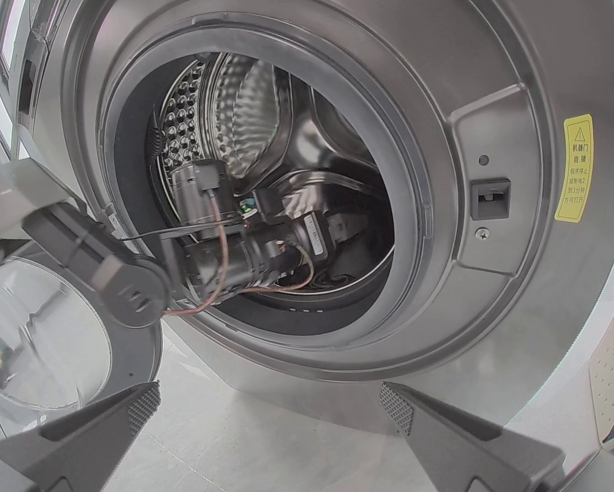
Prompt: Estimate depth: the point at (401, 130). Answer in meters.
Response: 0.107

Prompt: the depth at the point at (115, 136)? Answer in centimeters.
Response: 16.1

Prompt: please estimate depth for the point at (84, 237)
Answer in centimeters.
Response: 13.1

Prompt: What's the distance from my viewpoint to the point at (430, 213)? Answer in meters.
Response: 0.126

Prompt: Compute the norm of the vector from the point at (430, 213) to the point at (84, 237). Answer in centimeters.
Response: 23.5

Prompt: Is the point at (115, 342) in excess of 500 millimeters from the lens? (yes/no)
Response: No.

